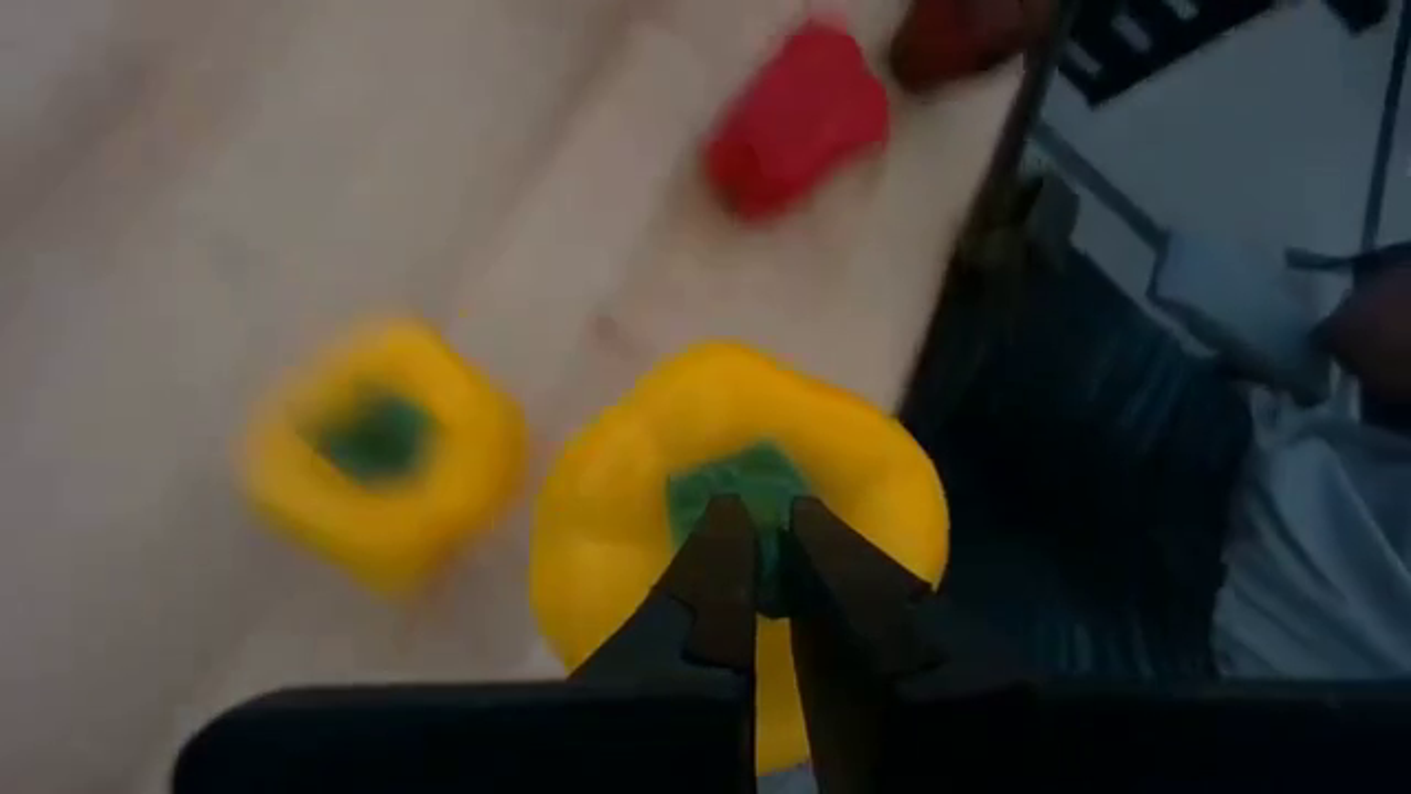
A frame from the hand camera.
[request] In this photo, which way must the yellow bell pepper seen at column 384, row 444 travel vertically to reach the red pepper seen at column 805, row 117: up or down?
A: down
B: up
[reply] B: up
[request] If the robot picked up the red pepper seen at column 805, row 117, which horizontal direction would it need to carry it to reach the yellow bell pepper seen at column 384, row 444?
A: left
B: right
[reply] A: left
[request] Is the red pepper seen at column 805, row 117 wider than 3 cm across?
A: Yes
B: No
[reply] A: Yes
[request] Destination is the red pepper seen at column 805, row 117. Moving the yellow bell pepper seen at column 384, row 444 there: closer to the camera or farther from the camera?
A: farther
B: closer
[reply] A: farther
